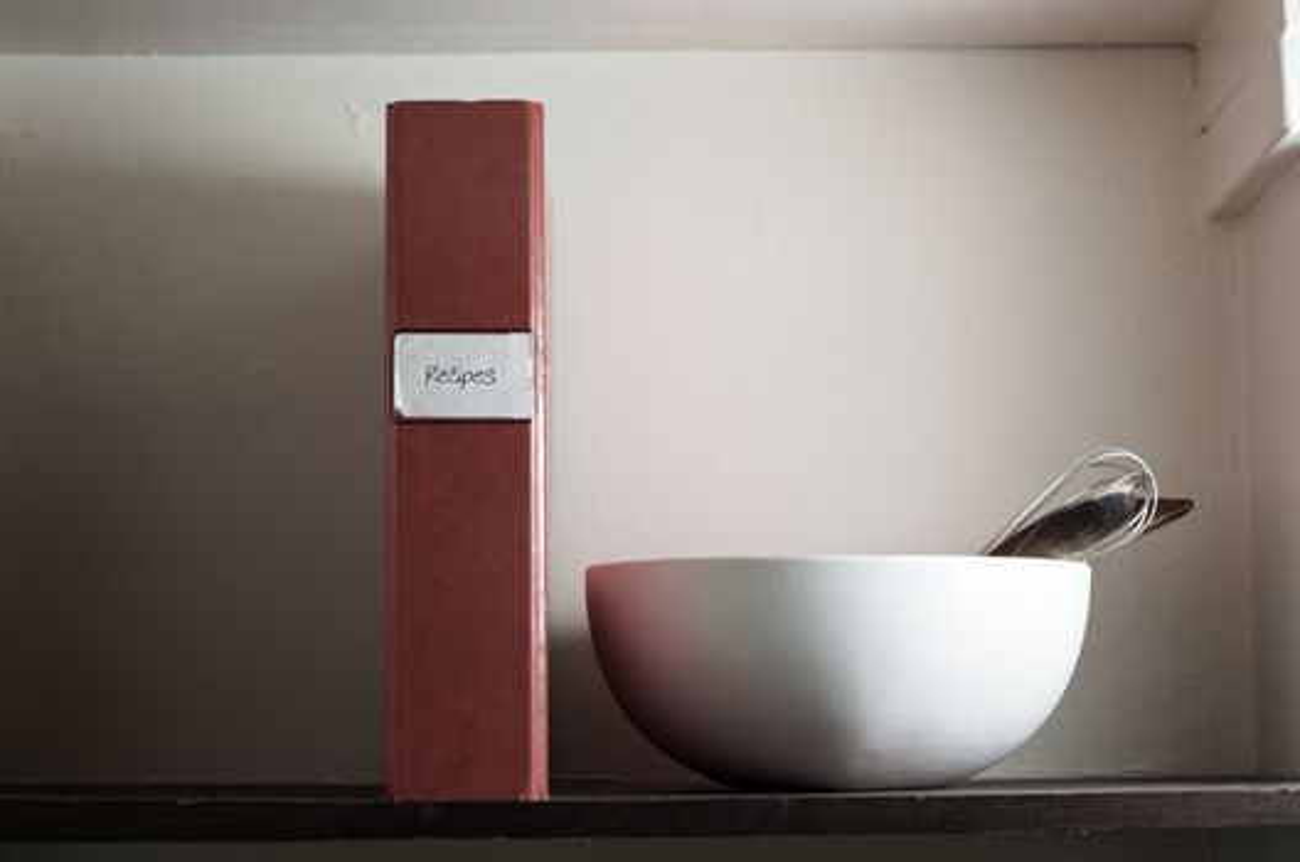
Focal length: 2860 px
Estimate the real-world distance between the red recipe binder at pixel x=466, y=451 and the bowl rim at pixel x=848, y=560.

about 0.18 m

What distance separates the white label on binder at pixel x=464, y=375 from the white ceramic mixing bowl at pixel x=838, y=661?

about 0.21 m

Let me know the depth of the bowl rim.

about 1.30 m

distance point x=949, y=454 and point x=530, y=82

about 0.31 m

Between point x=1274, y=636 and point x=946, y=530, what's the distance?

about 0.18 m

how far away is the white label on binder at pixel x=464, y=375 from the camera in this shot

about 1.31 m

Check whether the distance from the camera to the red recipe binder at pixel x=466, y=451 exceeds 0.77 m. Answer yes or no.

yes

